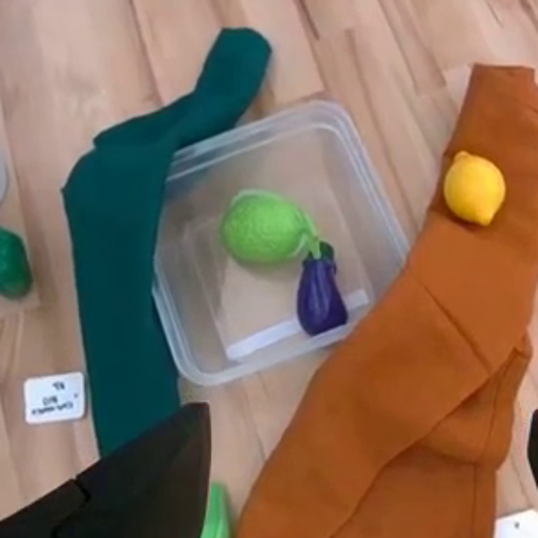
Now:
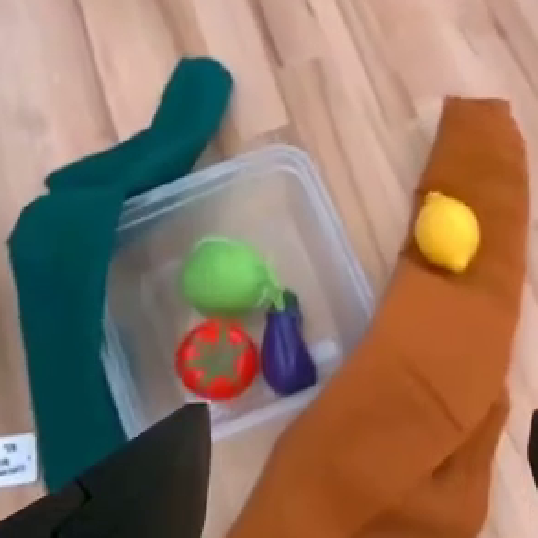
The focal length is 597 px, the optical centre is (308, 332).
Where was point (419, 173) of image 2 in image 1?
[447, 135]
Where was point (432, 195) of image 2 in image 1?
[460, 154]
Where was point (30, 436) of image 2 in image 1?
[78, 374]
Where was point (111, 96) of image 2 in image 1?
[155, 64]
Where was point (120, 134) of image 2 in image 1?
[164, 99]
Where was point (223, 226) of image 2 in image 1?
[264, 180]
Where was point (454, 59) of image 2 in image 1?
[481, 31]
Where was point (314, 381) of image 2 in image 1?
[346, 323]
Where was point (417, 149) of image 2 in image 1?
[445, 114]
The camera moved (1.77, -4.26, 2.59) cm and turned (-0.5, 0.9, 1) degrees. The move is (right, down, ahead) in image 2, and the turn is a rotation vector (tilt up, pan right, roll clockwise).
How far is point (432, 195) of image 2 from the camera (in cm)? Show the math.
Same point in image 1: (460, 154)
Lens distortion: small
Without the rotation = (460, 154) rotated by (0.5, -0.9, -1) degrees = (447, 146)
Shift in y = 146 - 195 = -49 px
Pixels from centre = 146 - 332 = -186 px
Depth = (focal length * move down - pixels from centre * move ahead) / shift = (597 * (-4.26) - (-186) * 2.59) / (-49) = (-2543.22 - (-481.74)) / (-49) = -2061.48 / (-49) = 42.1 cm
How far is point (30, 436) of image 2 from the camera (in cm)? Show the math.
Same point in image 1: (78, 374)
Lens distortion: small
Without the rotation = (78, 374) rotated by (0.5, -0.9, -1) degrees = (68, 373)
Shift in y = 373 - 436 = -63 px
Pixels from centre = 373 - 332 = 41 px
Depth = (focal length * move down - pixels from centre * move ahead) / shift = (597 * (-4.26) - 41 * 2.59) / (-63) = (-2543.22 - 106.19) / (-63) = -2649.41 / (-63) = 42.1 cm
